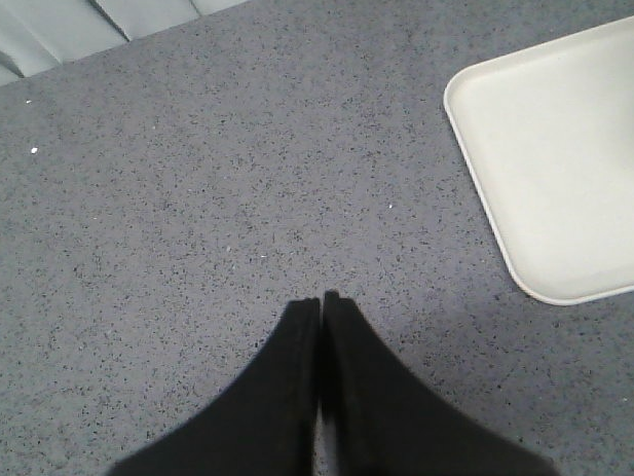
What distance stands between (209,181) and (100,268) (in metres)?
0.125

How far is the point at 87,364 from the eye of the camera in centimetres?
42.5

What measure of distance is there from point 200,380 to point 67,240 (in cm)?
20.3

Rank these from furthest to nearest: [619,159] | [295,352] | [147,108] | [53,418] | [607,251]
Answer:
[147,108] > [53,418] > [619,159] > [607,251] > [295,352]

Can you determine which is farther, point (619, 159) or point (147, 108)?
point (147, 108)

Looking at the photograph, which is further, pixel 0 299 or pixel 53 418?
pixel 0 299

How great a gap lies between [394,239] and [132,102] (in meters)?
0.328

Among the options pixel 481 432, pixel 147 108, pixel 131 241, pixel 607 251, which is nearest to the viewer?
pixel 481 432

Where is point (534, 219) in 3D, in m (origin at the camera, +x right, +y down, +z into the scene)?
(0.163, -0.014, 0.377)

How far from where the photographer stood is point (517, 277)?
1.174 ft

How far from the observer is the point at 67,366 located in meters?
0.429

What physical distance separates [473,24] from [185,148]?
11.80 inches

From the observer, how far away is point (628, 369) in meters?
0.325

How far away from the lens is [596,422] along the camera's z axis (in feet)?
1.045

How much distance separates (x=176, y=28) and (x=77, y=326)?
0.343 metres

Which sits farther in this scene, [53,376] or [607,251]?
[53,376]

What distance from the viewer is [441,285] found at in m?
0.377

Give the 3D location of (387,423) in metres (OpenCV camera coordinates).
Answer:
(0.010, 0.025, 0.070)

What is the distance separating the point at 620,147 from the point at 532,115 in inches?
2.70

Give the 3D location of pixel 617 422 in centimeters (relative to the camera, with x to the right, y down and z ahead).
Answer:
(18.4, 11.3, 31.6)

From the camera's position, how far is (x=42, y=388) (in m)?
0.427

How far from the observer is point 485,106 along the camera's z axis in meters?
0.427

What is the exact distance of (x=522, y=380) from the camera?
33.8cm
